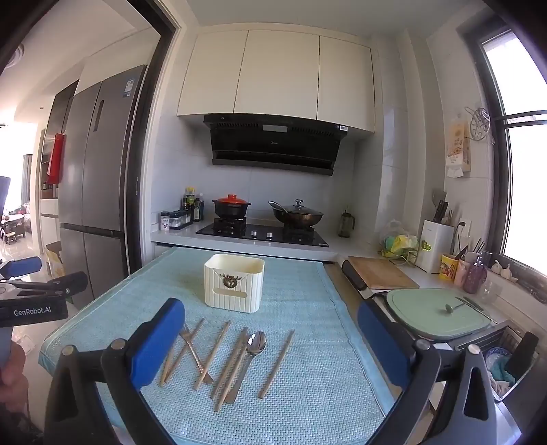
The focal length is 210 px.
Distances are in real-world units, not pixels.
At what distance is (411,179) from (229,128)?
1.176m

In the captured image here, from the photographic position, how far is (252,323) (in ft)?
1.704

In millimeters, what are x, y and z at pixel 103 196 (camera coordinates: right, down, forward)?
(-1008, -243, 956)

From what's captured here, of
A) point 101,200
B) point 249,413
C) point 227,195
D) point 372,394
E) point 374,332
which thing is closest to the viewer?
point 374,332

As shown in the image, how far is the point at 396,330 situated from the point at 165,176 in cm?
133.6

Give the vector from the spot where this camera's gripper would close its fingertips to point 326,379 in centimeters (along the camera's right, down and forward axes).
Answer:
(11.2, 24.8, 21.2)

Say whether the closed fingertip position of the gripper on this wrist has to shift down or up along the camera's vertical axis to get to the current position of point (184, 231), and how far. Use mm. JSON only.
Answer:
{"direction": "up", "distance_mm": 68}

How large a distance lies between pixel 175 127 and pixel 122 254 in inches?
33.53

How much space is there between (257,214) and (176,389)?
139.4cm

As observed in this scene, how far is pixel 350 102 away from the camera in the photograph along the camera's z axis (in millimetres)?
1039

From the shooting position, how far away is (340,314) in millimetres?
587

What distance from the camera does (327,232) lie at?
60.33 inches

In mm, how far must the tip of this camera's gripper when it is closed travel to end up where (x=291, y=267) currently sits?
828

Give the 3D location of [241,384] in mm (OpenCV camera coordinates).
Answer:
(-54, 274, 319)

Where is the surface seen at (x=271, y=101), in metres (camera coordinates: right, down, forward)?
(0.007, -0.799, 1.062)

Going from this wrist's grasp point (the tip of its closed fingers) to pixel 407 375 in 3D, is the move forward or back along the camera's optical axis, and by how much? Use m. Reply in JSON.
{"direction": "back", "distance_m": 0.072}

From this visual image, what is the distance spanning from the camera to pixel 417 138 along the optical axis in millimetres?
865

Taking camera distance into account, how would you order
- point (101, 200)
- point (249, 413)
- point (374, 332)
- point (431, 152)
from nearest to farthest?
point (374, 332)
point (249, 413)
point (431, 152)
point (101, 200)

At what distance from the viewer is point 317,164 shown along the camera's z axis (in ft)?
4.597

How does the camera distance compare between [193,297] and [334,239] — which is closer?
[193,297]

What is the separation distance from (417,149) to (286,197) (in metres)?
0.991

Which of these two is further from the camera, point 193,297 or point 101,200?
point 101,200

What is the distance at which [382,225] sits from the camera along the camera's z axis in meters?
1.078

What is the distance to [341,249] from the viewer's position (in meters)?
1.108

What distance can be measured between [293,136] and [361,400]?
1.387 m

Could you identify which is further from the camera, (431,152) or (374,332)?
(431,152)

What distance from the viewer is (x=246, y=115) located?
1.094 metres
